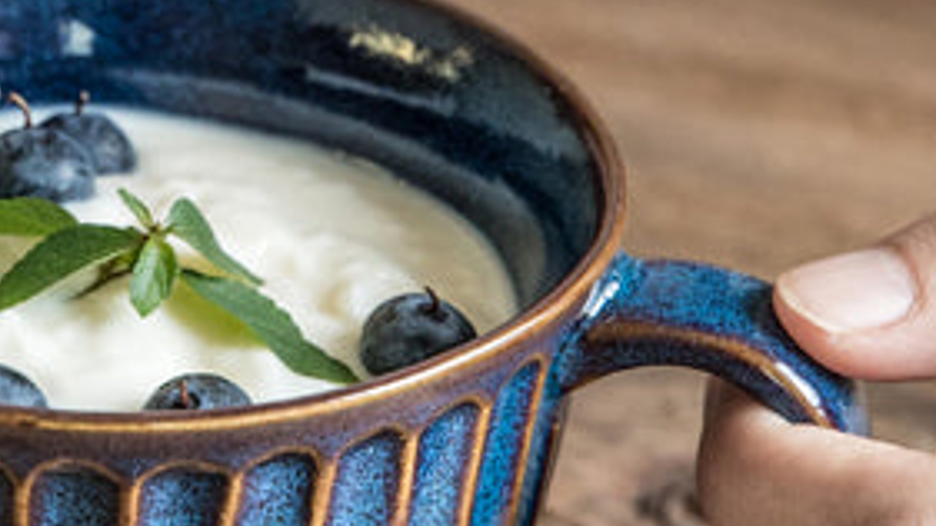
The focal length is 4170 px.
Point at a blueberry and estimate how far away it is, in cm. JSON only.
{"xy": [411, 331], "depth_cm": 49.0}
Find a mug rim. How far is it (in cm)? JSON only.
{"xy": [64, 414], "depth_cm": 45.1}
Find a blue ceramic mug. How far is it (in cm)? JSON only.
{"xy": [168, 521], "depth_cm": 46.1}
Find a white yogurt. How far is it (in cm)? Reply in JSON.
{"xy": [94, 334], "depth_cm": 49.5}
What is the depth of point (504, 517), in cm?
49.2
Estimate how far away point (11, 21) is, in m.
0.556
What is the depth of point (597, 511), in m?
0.592
